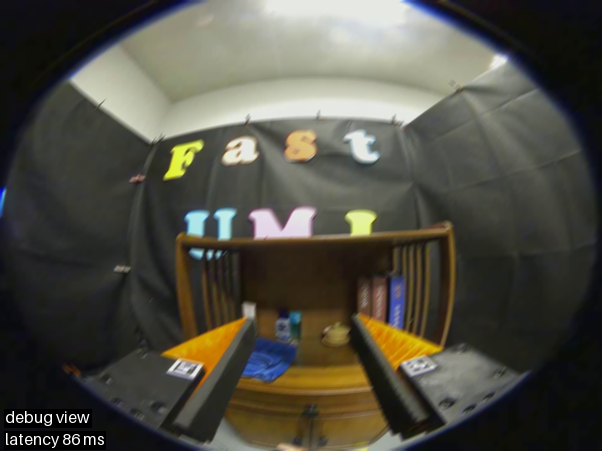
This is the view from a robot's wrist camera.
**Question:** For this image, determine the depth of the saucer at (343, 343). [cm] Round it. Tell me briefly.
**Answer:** The camera is 52 cm from the saucer at (343, 343).

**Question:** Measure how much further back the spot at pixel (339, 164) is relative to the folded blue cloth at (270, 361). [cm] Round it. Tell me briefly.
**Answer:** That's about 85 cm.

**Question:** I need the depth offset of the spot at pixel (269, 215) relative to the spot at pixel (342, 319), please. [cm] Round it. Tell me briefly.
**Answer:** Roughly 47 cm.

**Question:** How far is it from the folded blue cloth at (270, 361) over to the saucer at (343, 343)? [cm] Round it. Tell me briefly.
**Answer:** approx 26 cm

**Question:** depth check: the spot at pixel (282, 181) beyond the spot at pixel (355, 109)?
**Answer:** nope

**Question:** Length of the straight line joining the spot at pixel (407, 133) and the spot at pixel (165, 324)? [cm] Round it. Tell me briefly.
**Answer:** That's roughly 237 cm.

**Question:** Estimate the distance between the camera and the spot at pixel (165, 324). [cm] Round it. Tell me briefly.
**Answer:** 99 cm.

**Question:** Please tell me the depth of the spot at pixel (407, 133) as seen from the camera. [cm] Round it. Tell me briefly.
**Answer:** 131 cm, roughly.

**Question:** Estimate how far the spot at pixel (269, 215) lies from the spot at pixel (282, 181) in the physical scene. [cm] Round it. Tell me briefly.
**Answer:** Roughly 26 cm in a straight line.

